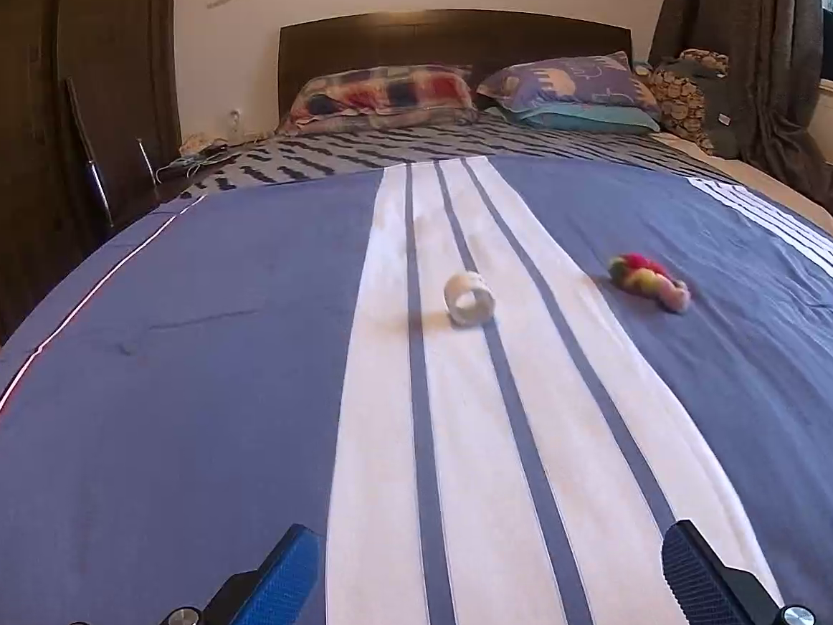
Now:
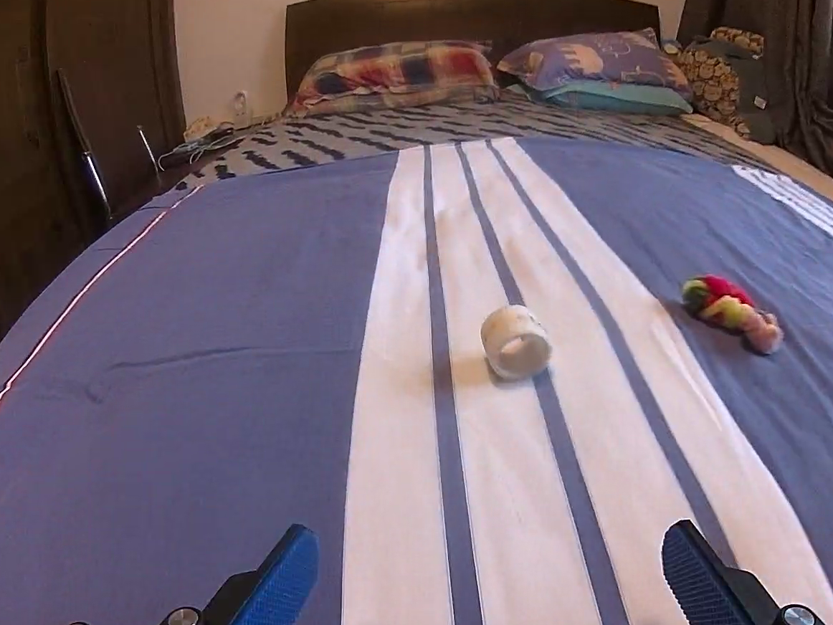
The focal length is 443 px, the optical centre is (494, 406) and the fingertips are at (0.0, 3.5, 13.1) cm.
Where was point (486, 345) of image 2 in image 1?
[449, 304]
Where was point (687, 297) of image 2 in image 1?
[612, 271]
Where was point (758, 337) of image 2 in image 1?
[669, 298]
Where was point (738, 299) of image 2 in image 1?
[653, 271]
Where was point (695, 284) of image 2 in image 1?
[617, 260]
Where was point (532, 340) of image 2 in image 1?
[483, 298]
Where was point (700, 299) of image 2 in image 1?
[621, 272]
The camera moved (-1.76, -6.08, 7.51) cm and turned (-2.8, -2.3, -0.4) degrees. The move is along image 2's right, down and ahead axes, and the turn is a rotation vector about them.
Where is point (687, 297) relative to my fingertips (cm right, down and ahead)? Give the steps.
Same point in image 1: (612, 271)
Lens distortion: too large to triangulate
Depth by eye ≈ 28.4 cm
Right of the camera ≈ 13.6 cm
Down from the camera ≈ -7.7 cm
From the fingertips = (right, down, depth) − fingertips = (13.6, -7.7, 28.4) − (0.0, 3.5, 13.1) = (13.6, -11.2, 15.3) cm
Is that point where the fingertips would close? no
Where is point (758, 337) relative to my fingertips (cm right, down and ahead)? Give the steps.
Same point in image 1: (669, 298)
Lens distortion: too large to triangulate
Depth by eye ≈ 25.6 cm
Right of the camera ≈ 17.6 cm
Down from the camera ≈ -4.6 cm
From the fingertips = (right, down, depth) − fingertips = (17.6, -4.6, 25.6) − (0.0, 3.5, 13.1) = (17.6, -8.1, 12.5) cm
Is that point where the fingertips would close? no
